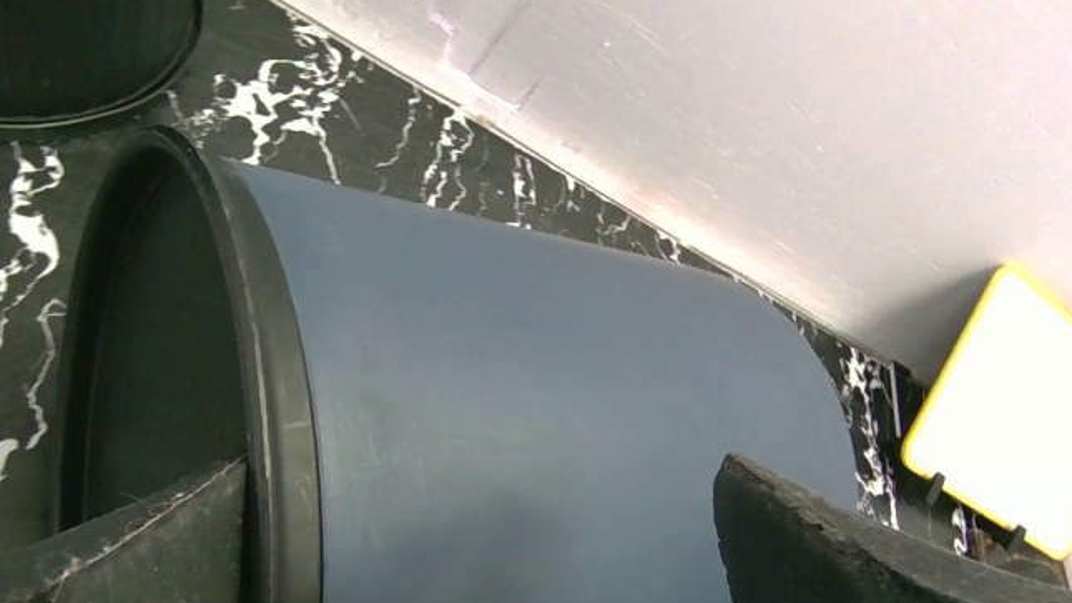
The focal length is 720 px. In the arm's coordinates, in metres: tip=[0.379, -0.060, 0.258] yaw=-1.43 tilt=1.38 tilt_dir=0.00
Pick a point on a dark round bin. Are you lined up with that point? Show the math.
Dark round bin: pixel (486, 387)
Where the gripper would land if it went straight down: (496, 473)
Gap right in the picture ≈ -0.004 m
Gap up in the picture ≈ 0.018 m
Picture right, in the arm's axes = (cos(yaw), sin(yaw)) = (cos(-1.43), sin(-1.43)) = (0.140, -0.990)
Picture up, in the arm's axes = (-sin(yaw), cos(yaw)) = (0.990, 0.140)
Move = gap right * picture right + gap up * picture up = -0.004 * (0.140, -0.990) + 0.018 * (0.990, 0.140) = (0.017, 0.006) m
Goal = tip + move = (0.379, -0.060) + (0.017, 0.006) = (0.396, -0.054) m
Distance to move = sqrt(0.017^2 + 0.006^2) = 0.018 m
Lined up (within 0.02 m)? 0.018 < 0.02, so yes
